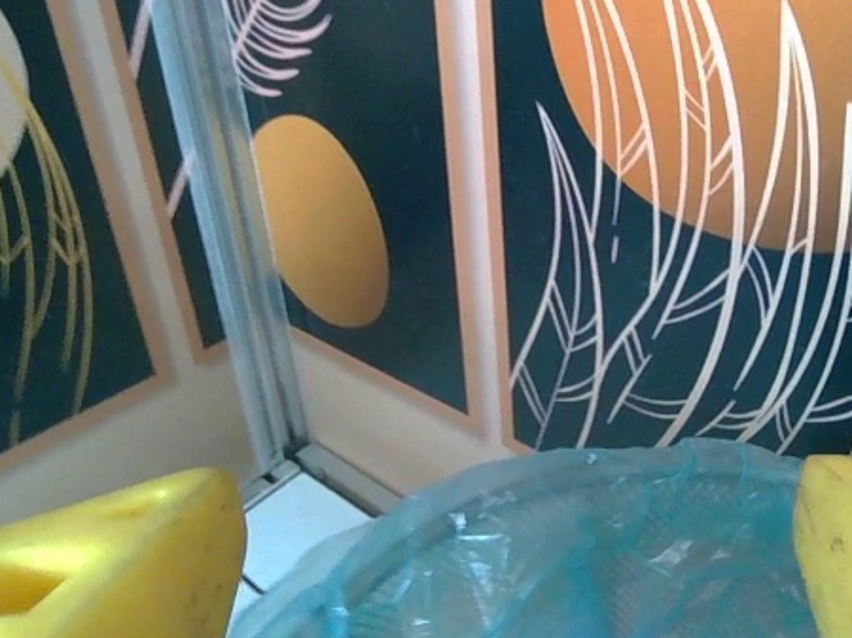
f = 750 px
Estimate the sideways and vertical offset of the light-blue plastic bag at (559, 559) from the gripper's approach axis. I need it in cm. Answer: right 1.9, down 14.3
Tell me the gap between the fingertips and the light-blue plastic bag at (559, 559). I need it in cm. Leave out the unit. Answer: 18.0
